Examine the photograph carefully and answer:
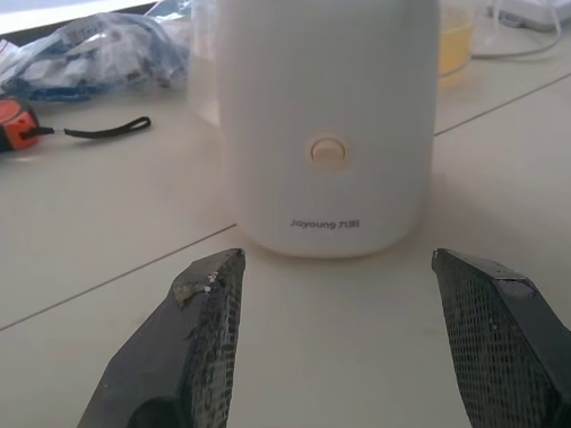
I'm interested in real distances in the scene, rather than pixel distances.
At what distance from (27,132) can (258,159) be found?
0.25 metres

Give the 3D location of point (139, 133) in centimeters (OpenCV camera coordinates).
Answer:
(-13.2, -7.3, 40.8)

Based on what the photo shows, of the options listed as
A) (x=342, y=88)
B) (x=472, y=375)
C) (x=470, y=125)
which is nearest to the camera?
(x=472, y=375)

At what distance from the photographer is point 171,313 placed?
0.07 meters

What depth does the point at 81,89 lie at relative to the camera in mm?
436

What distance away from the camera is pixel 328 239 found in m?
0.26

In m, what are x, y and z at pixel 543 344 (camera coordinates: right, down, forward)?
(0.038, 0.019, 0.063)

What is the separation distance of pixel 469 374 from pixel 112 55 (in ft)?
1.49

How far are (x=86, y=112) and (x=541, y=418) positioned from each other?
458 millimetres

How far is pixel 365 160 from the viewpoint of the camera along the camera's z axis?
0.763ft

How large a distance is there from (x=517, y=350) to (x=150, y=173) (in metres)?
0.34

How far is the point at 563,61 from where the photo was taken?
1.541ft

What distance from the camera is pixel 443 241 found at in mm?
289

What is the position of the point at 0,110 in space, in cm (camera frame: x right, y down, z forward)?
(-24.7, -9.0, 39.1)

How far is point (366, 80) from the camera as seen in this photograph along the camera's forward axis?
0.21 metres

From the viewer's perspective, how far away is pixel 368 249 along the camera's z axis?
0.27 meters

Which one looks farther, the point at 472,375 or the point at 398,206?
the point at 398,206

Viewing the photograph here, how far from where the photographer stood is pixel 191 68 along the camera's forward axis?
39.2 cm

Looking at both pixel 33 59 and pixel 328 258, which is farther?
pixel 33 59

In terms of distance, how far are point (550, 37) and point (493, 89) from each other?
13.6cm

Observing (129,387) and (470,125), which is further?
(470,125)

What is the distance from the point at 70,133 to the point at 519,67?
0.45 meters

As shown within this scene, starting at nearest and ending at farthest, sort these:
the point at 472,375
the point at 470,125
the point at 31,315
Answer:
the point at 472,375
the point at 31,315
the point at 470,125
